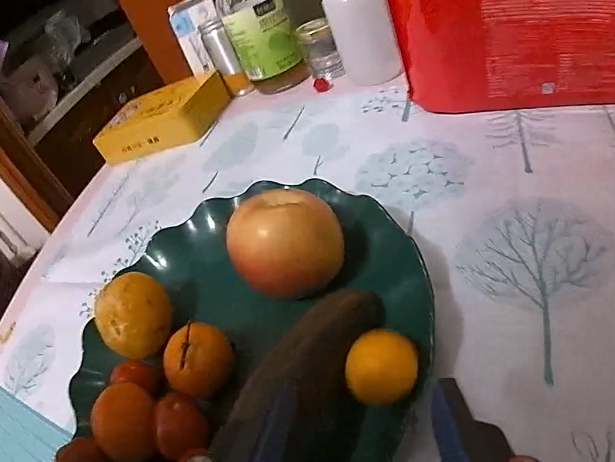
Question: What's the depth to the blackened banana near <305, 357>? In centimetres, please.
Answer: 16.8 centimetres

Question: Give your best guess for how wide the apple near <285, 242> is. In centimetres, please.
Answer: 6.4 centimetres

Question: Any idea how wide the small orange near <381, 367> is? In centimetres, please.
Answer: 3.2 centimetres

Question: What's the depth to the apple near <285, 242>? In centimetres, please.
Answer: 20.4 centimetres

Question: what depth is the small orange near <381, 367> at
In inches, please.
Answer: 6.6 inches

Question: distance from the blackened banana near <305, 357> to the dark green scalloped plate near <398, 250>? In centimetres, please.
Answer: 8.6 centimetres

